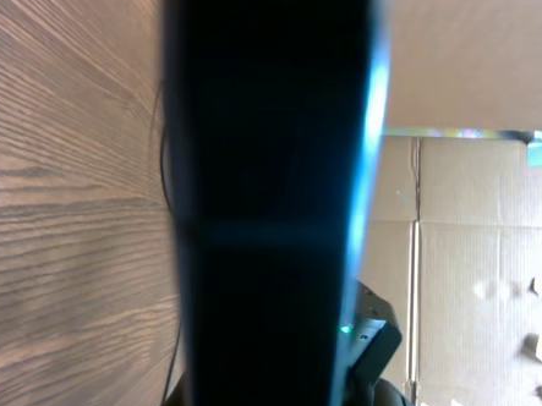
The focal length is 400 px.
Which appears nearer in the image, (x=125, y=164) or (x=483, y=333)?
(x=125, y=164)

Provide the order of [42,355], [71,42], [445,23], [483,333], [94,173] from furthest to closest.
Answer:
[483,333] > [445,23] > [94,173] > [71,42] > [42,355]

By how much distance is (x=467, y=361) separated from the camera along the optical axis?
94.1cm

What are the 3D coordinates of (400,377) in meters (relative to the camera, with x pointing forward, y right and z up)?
(0.954, 0.309, -0.416)

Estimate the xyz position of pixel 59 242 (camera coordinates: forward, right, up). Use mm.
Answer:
(289, -157, -29)

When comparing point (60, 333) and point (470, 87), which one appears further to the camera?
point (470, 87)

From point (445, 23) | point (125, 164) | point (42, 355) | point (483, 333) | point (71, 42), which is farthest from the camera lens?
point (483, 333)

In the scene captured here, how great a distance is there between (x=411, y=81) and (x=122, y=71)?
53.0 centimetres

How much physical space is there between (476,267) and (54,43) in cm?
97.2

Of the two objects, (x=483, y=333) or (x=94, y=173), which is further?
(x=483, y=333)

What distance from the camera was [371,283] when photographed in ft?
3.222

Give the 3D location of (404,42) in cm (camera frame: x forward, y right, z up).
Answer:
(58.9, 19.6, 23.8)

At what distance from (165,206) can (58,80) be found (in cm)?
24.0

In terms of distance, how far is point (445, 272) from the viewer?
0.962m

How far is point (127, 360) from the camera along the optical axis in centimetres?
41.0

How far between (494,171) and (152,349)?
0.880 metres

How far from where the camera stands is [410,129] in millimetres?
969

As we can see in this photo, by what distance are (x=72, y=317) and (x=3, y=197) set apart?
0.393 ft

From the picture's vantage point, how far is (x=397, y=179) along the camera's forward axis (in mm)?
998

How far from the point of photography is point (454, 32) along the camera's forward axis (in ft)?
1.819

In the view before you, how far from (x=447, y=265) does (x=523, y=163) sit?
1.005 feet

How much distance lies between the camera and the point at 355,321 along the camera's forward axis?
26.4cm

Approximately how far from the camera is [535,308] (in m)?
0.932
